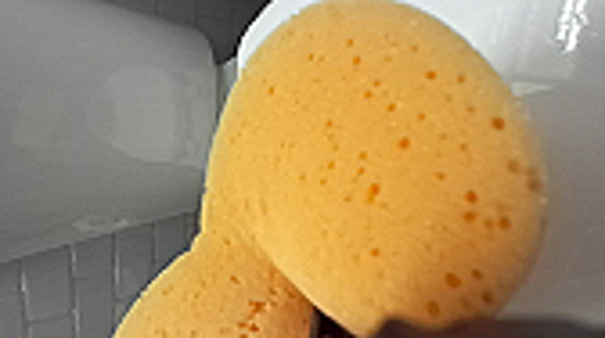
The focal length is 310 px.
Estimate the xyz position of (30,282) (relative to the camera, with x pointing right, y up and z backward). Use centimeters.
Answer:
(-50.8, -21.4, -60.2)

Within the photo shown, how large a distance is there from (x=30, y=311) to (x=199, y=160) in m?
0.465

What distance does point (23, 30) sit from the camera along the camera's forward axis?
38.9 centimetres

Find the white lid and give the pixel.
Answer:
(577, 181)

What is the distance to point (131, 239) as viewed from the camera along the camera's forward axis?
2.304ft

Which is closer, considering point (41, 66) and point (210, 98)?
point (41, 66)

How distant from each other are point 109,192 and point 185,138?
0.144 m

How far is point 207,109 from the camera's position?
1.776ft

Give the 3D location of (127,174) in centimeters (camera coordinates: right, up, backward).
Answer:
(-26.4, -0.4, -49.9)

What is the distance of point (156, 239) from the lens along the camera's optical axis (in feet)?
2.421

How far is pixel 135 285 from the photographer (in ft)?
2.400

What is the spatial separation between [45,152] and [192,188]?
0.722 feet

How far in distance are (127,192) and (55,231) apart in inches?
4.44

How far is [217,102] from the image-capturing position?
547mm

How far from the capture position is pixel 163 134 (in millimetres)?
512

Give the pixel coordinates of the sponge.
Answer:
(379, 170)

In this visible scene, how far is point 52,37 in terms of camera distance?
16.12 inches

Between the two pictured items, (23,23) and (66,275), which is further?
(66,275)
